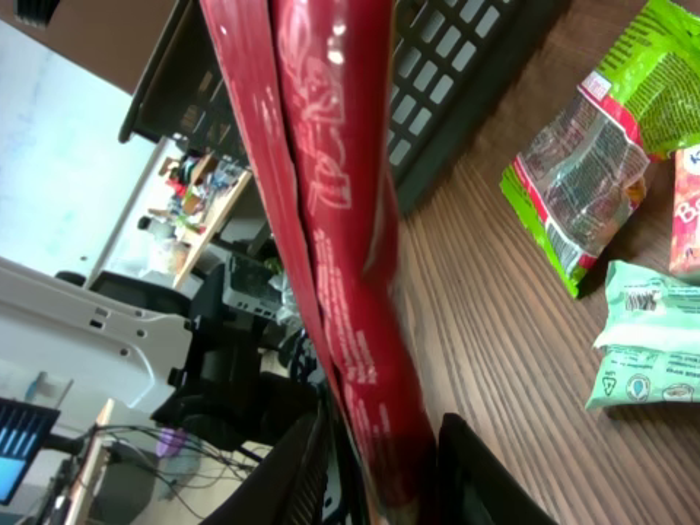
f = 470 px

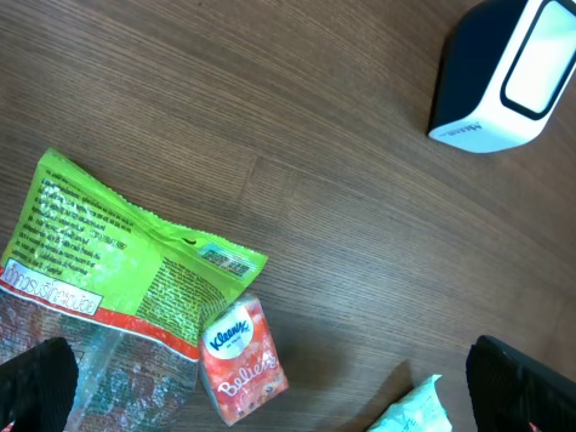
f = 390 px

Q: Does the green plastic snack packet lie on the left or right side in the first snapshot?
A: Right
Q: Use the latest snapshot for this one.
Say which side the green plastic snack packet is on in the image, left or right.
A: Left
